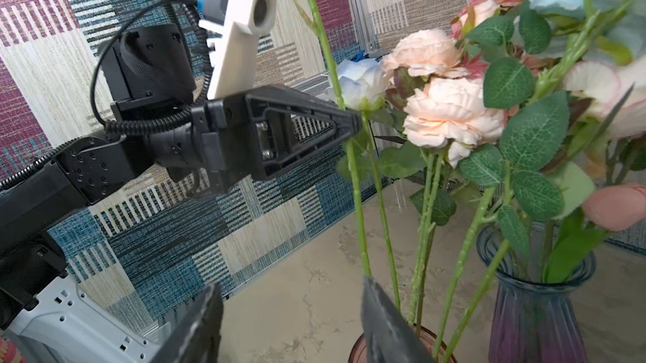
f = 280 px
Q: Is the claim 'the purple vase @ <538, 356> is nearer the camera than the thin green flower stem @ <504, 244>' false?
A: yes
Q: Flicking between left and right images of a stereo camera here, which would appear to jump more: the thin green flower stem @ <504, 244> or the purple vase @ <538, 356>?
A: the thin green flower stem
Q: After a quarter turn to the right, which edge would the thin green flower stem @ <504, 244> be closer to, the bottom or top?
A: bottom
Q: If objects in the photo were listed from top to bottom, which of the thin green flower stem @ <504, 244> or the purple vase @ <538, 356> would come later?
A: the purple vase
